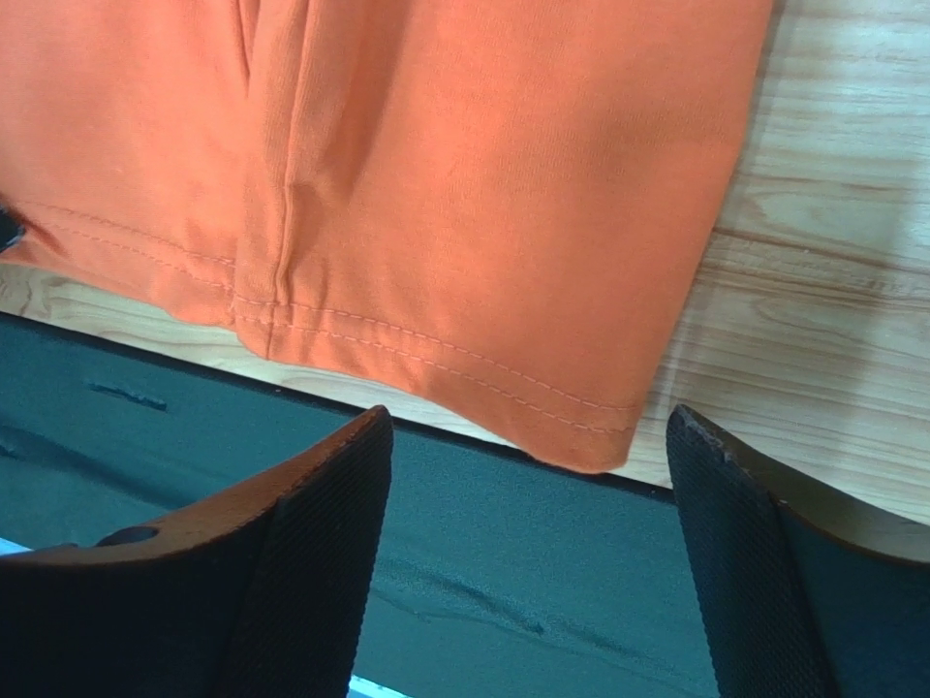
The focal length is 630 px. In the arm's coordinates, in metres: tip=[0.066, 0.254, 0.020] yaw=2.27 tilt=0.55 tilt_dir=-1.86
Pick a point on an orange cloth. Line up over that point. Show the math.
Orange cloth: at (400, 185)
Spot straight below the gripper: (538, 412)
Gap right in the image ≈ -0.035 m
Gap up in the image ≈ 0.052 m
Image right, in the arm's axes = (cos(yaw), sin(yaw)) = (cos(2.27), sin(2.27)) = (-0.644, 0.765)
Image up, in the arm's axes = (-sin(yaw), cos(yaw)) = (-0.765, -0.644)
Move = gap right × image right + gap up × image up = -0.035 × (-0.644, 0.765) + 0.052 × (-0.765, -0.644) = (-0.017, -0.060) m
Goal = tip + move = (0.066, 0.254) + (-0.017, -0.060) = (0.049, 0.194) m
Length of the move = √((-0.017)² + (-0.060)²) = 0.062 m
Already lined up (within 0.02 m)? 0.062 ≥ 0.02, so no
